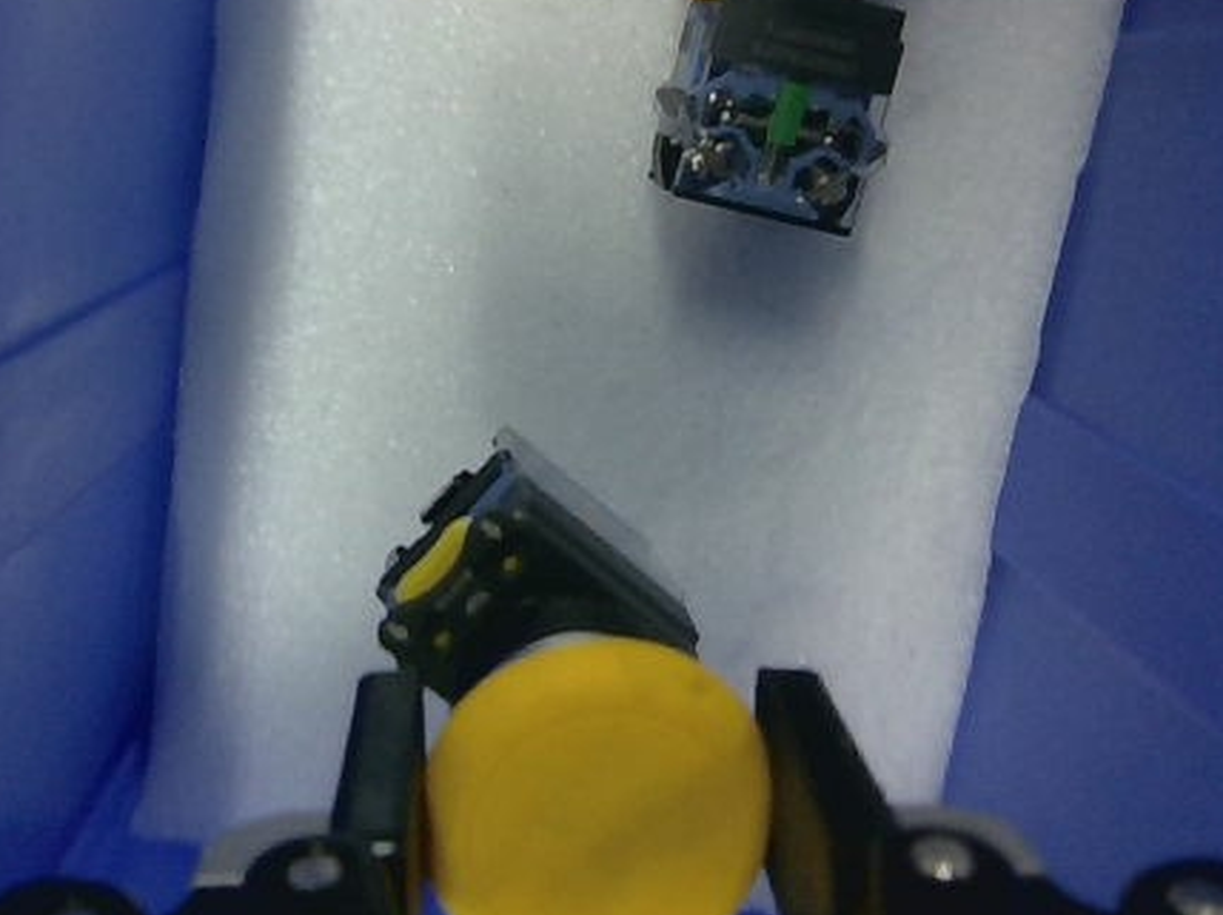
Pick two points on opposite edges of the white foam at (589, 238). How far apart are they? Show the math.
Real size ≈ 16.6 cm
Opposite edges: (207, 191), (1044, 296)
Apparent size = √((1044 - 207)² + (296 - 191)²) = 844 px
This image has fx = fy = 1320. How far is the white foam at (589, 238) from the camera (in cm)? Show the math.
Distance = focal length · real size / apparent size = 1320 · 16.6 / 844 = 26.0 cm
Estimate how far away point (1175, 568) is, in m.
0.207
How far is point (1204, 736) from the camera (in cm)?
19.4
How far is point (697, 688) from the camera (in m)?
0.142
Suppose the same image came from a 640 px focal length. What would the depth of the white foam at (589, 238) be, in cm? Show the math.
Distance = focal length · real size / apparent size = 640 · 16.6 / 844 = 12.6 cm
